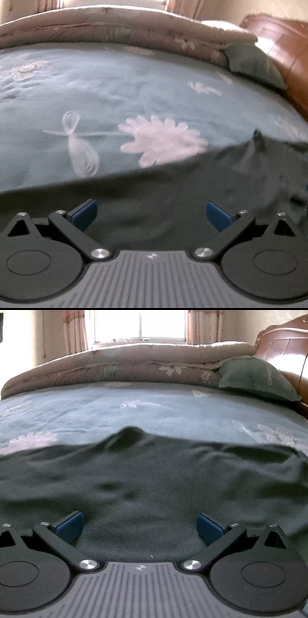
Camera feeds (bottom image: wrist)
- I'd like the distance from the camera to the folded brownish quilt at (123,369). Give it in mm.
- About 841 mm.
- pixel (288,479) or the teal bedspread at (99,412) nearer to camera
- Pixel (288,479) is nearer the lens.
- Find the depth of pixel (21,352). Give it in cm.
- About 141.1 cm from the camera.
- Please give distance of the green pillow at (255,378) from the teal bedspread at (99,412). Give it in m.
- Approximately 0.694 m.
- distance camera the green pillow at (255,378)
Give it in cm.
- It's about 64.0 cm away.
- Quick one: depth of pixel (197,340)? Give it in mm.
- About 1792 mm from the camera.
